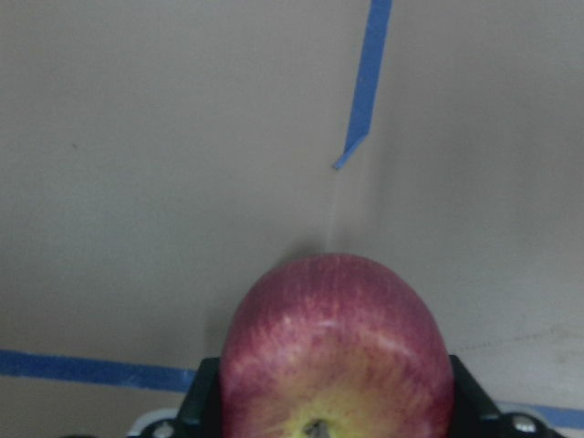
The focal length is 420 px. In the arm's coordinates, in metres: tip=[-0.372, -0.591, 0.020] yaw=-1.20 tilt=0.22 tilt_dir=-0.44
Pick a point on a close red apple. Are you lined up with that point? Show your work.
Close red apple: pixel (335, 355)
Where the gripper would land: (327, 372)
Gap right in the picture ~ -0.006 m
Gap up in the picture ~ 0.016 m
Picture right, in the arm's axes = (cos(yaw), sin(yaw)) = (cos(-1.20), sin(-1.20)) = (0.362, -0.932)
Picture up, in the arm's axes = (-sin(yaw), cos(yaw)) = (0.932, 0.362)
Move = gap right * picture right + gap up * picture up = -0.006 * (0.362, -0.932) + 0.016 * (0.932, 0.362) = (0.013, 0.011) m
New position = tip + move = (-0.372, -0.591) + (0.013, 0.011) = (-0.359, -0.580) m
Distance to move = sqrt(0.013**2 + 0.011**2) = 0.017 m
Lined up (within 0.02 m)? 0.017 < 0.02, so yes
